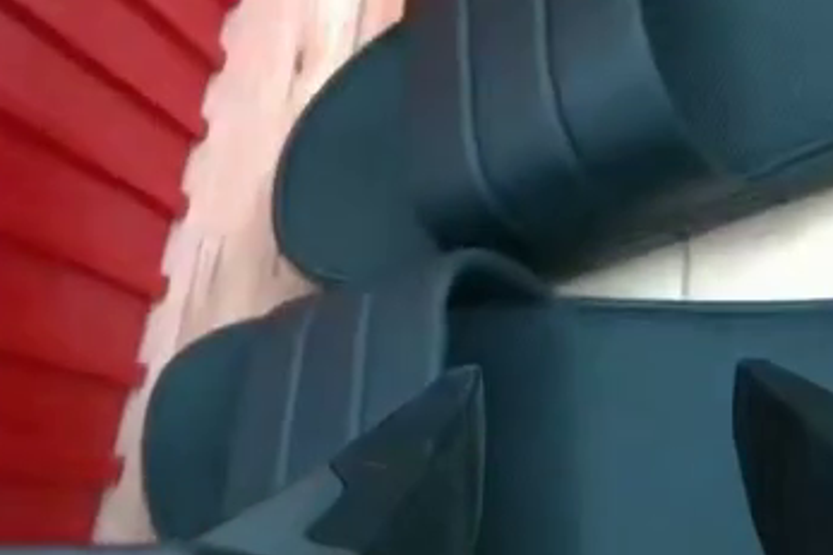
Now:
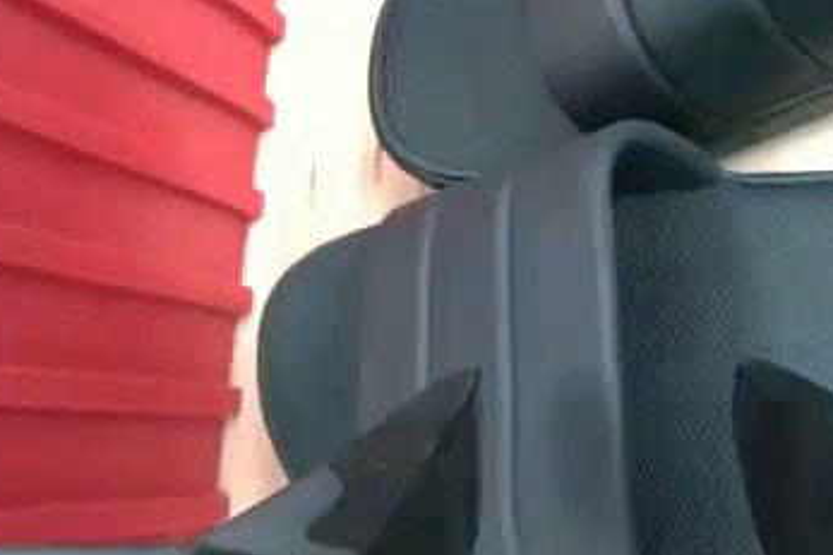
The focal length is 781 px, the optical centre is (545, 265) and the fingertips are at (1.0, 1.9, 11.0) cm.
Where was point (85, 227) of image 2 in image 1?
out of view
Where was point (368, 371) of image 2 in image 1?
[239, 447]
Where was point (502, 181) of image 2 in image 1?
[369, 287]
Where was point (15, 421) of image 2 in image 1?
out of view
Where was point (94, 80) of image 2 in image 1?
[27, 170]
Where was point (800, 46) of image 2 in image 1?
[610, 202]
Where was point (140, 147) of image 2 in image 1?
[61, 232]
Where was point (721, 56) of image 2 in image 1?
[550, 205]
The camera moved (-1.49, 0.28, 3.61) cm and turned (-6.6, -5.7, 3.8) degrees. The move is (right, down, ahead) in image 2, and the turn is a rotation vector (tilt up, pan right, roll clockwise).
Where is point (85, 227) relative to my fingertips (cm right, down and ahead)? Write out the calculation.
Match in image 1: out of view, so can't triangulate
Estimated depth ≈ 19.6 cm
Right of the camera ≈ -11.7 cm
Down from the camera ≈ -1.0 cm
Offset = (right, down, depth) - fingertips = (-11.7, -1.0, 19.6) - (1.0, 1.9, 11.0) = (-12.7, -2.9, 8.6) cm
Between the fingers? no
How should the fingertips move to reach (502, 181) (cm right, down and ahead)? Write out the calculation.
Match in image 1: (369, 287)
Lens distortion: small
Corrected for the turn = (369, 287) rotated by (6.6, 5.7, -3.8) degrees = (448, 206)
Parallax in x = 448 - 502 = -54 px
Pixels from centre = 448 - 545 = -97 px
Depth = (focal length * move right - pixels from centre * move ahead) / parallax = (781 * (-1.49) - (-97) * 3.61) / (-54) = (-1163.69 - (-350.17)) / (-54) = -813.52 / (-54) = 15.1 cm
Right of the camera = (x - centre x) * depth / focal length = (502 - 545) * 15.1 / 781 = -0.8 cm
Down from the camera = (y - centre y) * depth / focal length = (181 - 265) * 15.1 / 781 = -1.6 cm
Offset = (right, down, depth) - fingertips = (-0.8, -1.6, 15.1) - (1.0, 1.9, 11.0) = (-1.8, -3.5, 4.1) cm
Between the fingers? no
